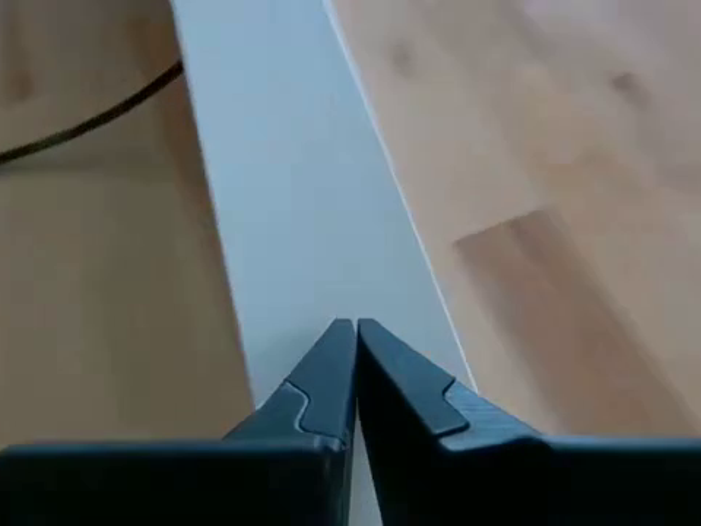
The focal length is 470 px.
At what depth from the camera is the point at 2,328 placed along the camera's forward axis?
0.154 metres

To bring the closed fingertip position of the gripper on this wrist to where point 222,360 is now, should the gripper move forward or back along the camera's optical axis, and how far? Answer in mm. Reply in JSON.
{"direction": "forward", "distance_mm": 50}

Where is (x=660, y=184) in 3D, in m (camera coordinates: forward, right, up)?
(0.205, 0.129, 0.033)

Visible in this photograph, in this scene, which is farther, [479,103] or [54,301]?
[479,103]

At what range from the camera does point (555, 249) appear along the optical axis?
0.621 feet

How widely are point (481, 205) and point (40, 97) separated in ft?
0.627

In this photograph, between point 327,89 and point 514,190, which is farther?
point 514,190

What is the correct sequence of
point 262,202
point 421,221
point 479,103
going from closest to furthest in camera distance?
1. point 262,202
2. point 421,221
3. point 479,103

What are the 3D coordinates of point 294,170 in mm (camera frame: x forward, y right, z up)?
(147, -18, 29)

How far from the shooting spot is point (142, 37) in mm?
210

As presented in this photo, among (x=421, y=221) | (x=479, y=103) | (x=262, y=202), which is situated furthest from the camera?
(x=479, y=103)

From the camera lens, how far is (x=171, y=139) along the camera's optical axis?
0.190 m

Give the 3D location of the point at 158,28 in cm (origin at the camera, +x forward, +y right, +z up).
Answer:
(21.2, -8.9, 10.9)

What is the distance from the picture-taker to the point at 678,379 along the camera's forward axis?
173 millimetres

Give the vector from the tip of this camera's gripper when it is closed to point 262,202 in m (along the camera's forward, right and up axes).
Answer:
(0.033, -0.029, 0.037)

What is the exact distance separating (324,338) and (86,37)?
201mm

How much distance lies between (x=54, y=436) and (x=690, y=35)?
32.3 centimetres

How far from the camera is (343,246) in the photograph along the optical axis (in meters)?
0.138

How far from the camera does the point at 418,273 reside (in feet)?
0.451

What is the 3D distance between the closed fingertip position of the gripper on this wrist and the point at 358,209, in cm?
4.9

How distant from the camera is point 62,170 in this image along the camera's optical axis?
179mm

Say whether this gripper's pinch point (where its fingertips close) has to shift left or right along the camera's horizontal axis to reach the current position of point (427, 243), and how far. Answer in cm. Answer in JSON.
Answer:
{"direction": "right", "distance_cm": 2.7}

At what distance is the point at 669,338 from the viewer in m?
0.178

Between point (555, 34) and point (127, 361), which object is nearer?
point (127, 361)

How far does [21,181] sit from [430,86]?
17.5cm

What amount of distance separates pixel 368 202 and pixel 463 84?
0.104 meters
